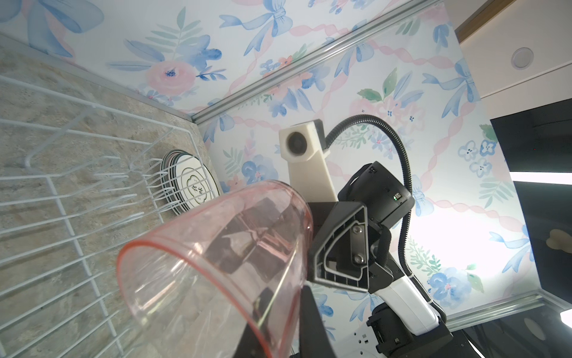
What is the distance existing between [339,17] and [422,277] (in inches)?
33.76

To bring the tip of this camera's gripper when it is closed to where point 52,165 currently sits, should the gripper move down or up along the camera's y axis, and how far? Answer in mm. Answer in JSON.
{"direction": "up", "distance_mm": 75}

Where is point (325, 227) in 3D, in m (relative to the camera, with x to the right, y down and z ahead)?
(0.031, 0.029, 0.140)

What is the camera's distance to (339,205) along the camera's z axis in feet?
0.56

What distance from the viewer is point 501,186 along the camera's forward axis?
26.22 inches

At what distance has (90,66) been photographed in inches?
15.49

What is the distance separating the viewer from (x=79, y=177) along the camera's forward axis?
0.30m

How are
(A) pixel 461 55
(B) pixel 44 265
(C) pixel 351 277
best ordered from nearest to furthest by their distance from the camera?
1. (C) pixel 351 277
2. (B) pixel 44 265
3. (A) pixel 461 55

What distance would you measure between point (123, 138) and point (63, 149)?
0.385ft

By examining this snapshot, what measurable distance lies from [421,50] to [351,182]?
2.272 ft

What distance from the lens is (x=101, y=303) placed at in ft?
0.84

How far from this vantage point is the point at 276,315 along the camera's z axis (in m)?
0.07

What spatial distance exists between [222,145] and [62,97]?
1.657ft

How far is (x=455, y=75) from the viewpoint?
2.179 feet

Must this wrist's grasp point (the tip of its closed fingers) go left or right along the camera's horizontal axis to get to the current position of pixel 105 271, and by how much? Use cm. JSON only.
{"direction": "left", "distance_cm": 24.6}

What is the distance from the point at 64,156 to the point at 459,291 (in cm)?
110.7

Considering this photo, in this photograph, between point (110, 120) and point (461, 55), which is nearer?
point (110, 120)

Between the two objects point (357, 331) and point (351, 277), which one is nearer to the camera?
point (351, 277)

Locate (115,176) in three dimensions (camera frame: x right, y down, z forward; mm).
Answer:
(-293, -12, 353)

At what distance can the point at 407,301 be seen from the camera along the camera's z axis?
330 mm

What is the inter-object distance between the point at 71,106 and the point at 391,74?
0.84 meters

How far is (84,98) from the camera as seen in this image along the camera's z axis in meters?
0.35

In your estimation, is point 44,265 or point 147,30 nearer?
point 44,265

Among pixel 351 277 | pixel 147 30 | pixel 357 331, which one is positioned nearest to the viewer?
pixel 351 277

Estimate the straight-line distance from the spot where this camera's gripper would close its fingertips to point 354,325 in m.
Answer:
0.88

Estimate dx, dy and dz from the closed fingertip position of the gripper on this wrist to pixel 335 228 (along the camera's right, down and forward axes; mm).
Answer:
(38, -22, 42)

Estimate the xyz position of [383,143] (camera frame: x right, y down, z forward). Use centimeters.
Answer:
(36.8, -13.7, 71.9)
